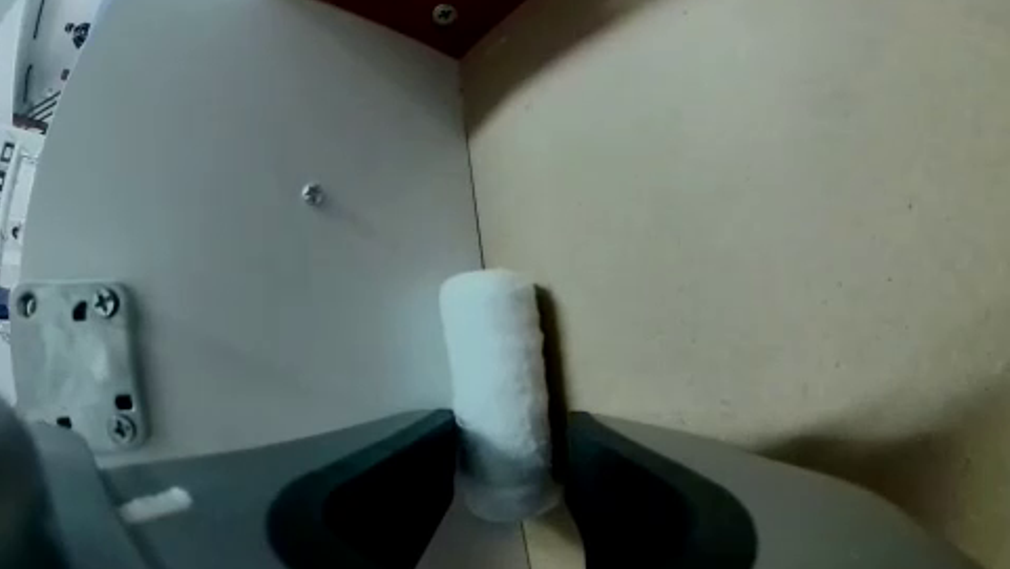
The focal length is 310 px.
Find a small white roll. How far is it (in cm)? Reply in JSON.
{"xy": [488, 311], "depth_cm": 9.7}
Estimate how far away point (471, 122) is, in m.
0.145
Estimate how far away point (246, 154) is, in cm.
7.7
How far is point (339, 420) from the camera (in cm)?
8.2
